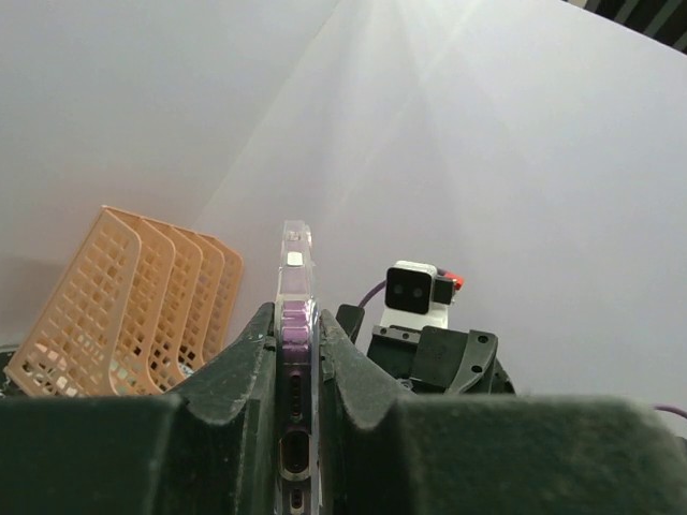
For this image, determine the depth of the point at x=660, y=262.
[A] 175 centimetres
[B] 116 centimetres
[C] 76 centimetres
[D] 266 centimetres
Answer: C
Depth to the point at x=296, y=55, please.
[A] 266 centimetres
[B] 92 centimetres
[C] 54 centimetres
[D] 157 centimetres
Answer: B
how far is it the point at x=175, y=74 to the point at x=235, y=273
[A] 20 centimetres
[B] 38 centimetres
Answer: B
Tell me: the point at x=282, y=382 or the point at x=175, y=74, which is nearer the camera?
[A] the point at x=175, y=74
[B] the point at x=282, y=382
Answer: B
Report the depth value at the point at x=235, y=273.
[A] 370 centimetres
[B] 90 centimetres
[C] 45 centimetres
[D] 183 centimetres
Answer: B
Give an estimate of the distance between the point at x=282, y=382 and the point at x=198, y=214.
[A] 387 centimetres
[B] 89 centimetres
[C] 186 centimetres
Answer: B
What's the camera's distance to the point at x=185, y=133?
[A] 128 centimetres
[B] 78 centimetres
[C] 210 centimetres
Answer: B
